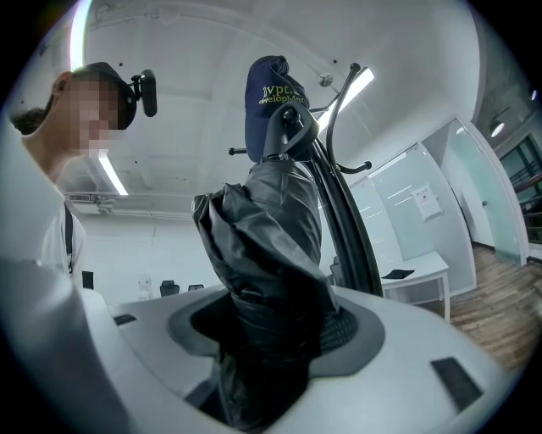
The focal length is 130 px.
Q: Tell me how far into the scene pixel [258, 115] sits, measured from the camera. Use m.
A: 0.174
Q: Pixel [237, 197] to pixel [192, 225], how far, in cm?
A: 389.5
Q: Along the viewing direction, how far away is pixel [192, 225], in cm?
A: 326.9
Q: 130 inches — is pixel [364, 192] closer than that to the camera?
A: Yes
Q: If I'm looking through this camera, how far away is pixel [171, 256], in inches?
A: 111.5
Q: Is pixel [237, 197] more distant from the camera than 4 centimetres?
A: Yes
